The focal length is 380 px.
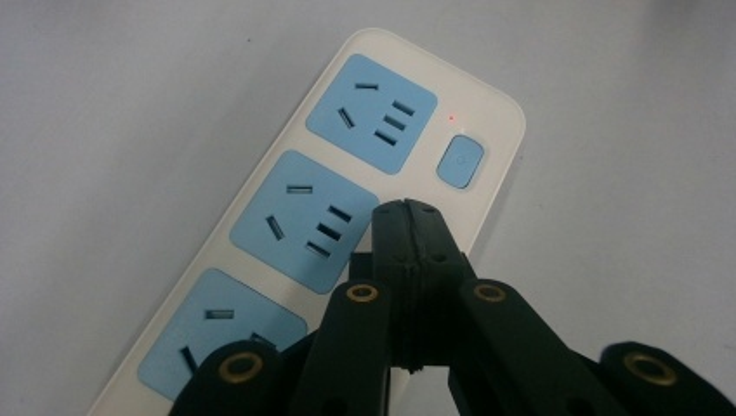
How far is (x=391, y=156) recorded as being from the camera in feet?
0.390

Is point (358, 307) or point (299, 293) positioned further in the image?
point (299, 293)

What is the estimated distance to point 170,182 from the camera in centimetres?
14.0

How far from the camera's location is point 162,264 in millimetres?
132

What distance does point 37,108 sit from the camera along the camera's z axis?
0.471 ft

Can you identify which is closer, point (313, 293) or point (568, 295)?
point (313, 293)

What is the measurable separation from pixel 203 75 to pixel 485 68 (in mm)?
119

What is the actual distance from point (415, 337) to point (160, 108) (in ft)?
0.434

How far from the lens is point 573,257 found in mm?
145

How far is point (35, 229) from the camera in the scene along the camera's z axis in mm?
132

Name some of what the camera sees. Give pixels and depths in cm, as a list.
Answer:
- strip (287,156): 11.6 cm
- blue switch button (460,162): 12.1 cm
- small red light (452,118): 12.4 cm

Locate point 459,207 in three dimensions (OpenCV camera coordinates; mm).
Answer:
(29, 0, 117)

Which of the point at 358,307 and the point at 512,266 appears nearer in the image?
the point at 358,307

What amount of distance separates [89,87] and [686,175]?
0.249 m

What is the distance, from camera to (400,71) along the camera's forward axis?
0.418ft

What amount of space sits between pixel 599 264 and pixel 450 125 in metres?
0.083

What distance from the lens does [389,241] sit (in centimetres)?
8.2

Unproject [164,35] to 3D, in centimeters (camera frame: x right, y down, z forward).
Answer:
(-8.5, -7.2, 15.6)
